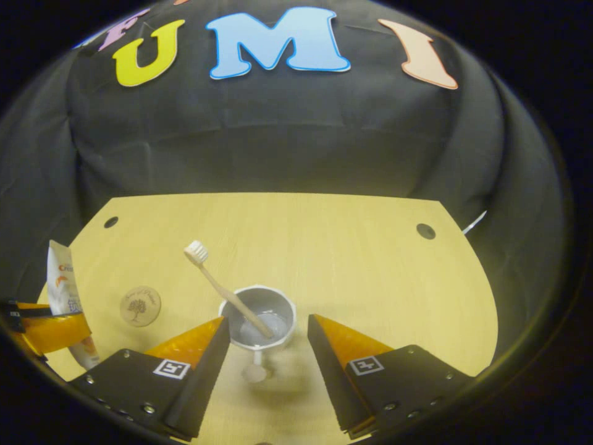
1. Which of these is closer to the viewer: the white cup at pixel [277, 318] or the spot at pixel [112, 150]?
white cup at pixel [277, 318]
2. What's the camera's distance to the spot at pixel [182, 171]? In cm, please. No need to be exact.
53
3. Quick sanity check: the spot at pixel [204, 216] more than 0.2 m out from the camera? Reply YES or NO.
YES.
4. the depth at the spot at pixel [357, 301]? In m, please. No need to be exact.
0.28
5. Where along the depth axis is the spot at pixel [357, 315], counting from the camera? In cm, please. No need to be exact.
26
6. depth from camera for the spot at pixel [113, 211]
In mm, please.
450
